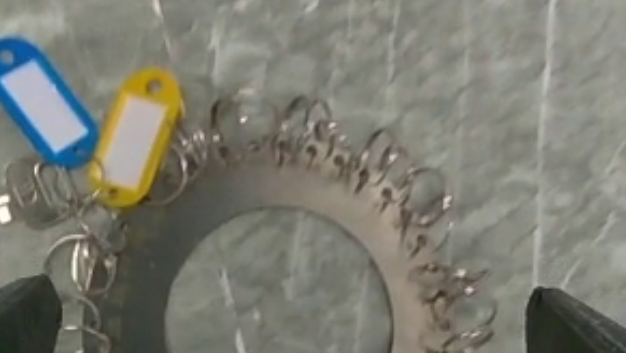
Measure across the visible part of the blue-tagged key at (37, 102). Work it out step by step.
Physical span ≈ 2.1 cm
Edges: (15, 120), (65, 82)
Span in pixels = √((65 − 15)² + (120 − 82)²) = 63 px
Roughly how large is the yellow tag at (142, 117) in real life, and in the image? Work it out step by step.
Physical span ≈ 4.9 cm
Edges: (110, 204), (161, 69)
Span in pixels = √((161 − 110)² + (204 − 69)²) = 144 px
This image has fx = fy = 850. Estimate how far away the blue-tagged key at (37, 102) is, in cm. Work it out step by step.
Depth = focal length × physical span / span in pixels = 850 × 2.1 / 63 = 28.3 cm
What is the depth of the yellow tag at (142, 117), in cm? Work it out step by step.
Depth = focal length × physical span / span in pixels = 850 × 4.9 / 144 = 28.9 cm
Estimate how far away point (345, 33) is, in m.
0.331
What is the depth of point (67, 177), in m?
0.282
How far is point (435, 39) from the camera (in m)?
0.346
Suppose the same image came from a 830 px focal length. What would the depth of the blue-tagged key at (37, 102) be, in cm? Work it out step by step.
Depth = focal length × physical span / span in pixels = 830 × 2.1 / 63 = 27.7 cm
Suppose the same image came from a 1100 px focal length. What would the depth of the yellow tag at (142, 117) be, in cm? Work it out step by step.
Depth = focal length × physical span / span in pixels = 1100 × 4.9 / 144 = 37.4 cm
